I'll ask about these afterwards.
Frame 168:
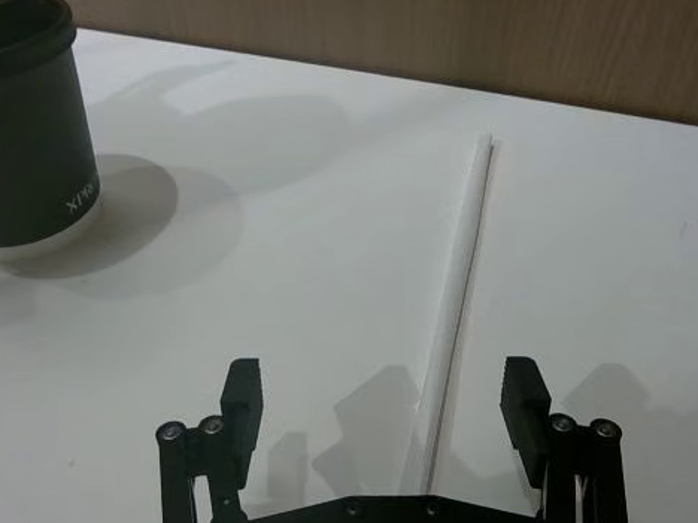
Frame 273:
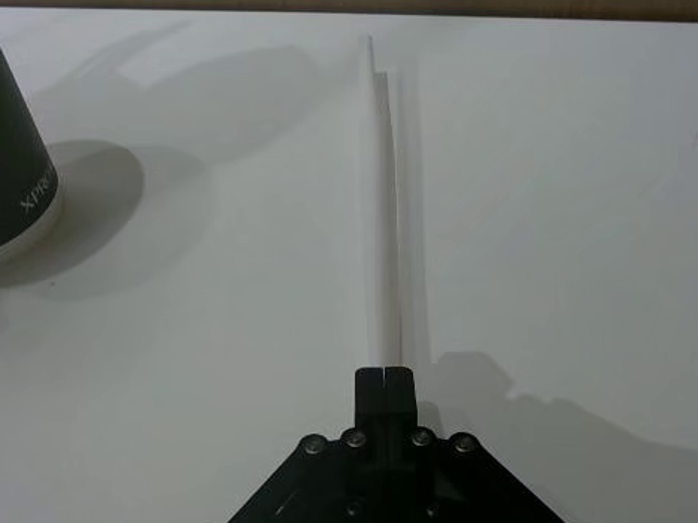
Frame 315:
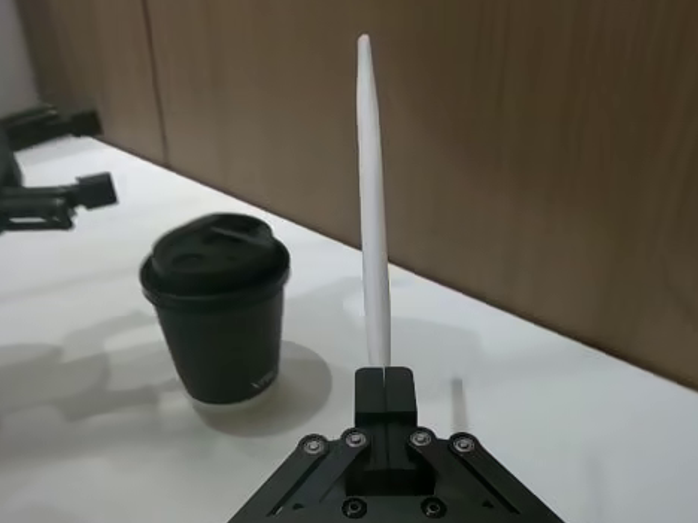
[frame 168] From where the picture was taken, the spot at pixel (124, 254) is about 0.265 metres away.
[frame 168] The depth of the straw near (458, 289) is 0.252 metres.
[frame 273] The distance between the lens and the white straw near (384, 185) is 0.252 metres.
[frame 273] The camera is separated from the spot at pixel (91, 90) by 0.330 metres.
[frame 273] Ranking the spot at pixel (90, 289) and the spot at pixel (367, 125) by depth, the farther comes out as the spot at pixel (367, 125).
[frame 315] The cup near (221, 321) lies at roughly 0.319 metres from the camera.
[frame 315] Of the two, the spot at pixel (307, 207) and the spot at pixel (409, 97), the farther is the spot at pixel (307, 207).
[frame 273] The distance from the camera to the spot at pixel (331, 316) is 0.213 metres.
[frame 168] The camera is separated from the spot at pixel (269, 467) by 0.194 metres.
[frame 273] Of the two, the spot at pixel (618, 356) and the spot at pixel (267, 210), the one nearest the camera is the spot at pixel (618, 356).
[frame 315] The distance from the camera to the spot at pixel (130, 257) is 0.547 metres.
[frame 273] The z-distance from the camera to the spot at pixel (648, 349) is 0.192 metres.
